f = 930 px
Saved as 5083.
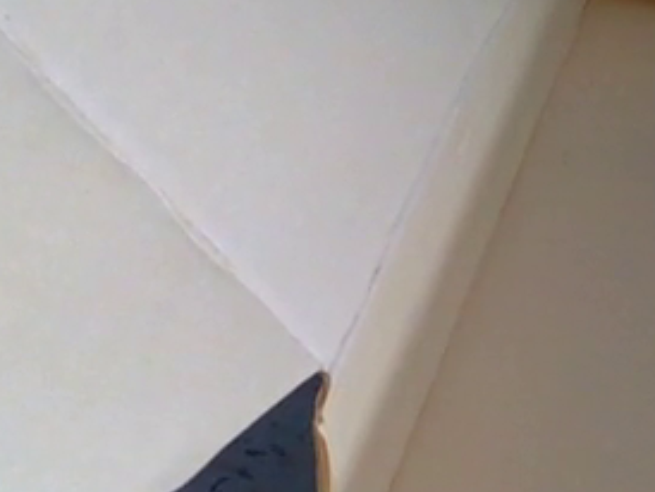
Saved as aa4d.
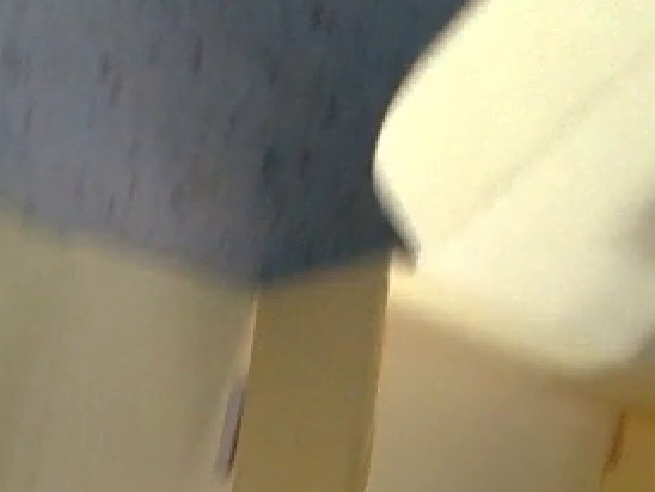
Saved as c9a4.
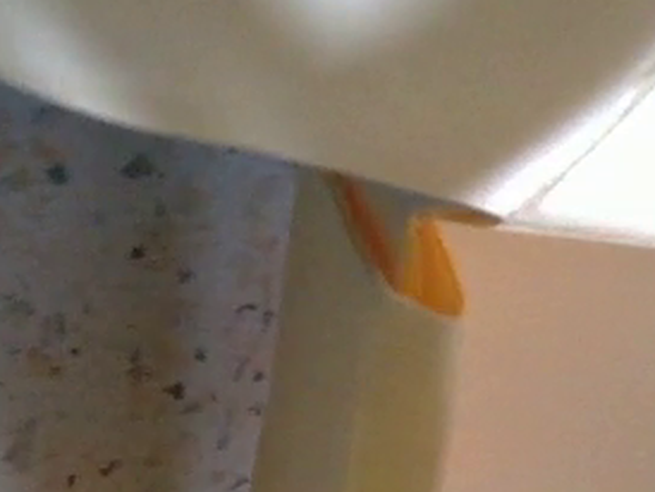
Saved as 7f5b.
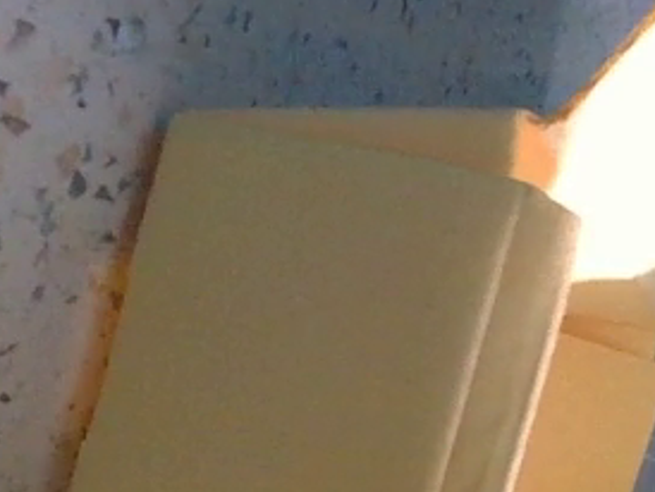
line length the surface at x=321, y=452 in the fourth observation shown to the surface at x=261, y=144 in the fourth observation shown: 3 centimetres
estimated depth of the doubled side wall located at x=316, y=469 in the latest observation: 9 centimetres
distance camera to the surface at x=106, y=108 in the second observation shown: 17 centimetres
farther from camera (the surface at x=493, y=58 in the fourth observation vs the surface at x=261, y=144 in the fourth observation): the surface at x=493, y=58 in the fourth observation
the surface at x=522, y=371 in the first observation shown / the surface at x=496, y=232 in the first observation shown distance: 3 centimetres
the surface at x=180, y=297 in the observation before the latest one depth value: 10 centimetres
